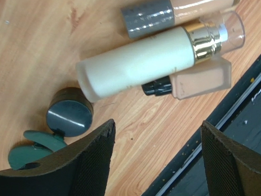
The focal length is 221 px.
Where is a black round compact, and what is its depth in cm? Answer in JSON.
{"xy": [69, 118], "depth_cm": 22.3}
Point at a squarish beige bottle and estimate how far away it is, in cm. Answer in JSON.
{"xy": [203, 77], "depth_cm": 23.9}
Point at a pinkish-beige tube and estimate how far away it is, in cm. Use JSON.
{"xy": [183, 5], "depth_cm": 20.2}
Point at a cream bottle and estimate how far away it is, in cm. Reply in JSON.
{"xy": [137, 67], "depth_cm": 20.8}
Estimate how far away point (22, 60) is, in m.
0.218
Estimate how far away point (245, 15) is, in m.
0.252
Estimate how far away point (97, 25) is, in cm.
22.0
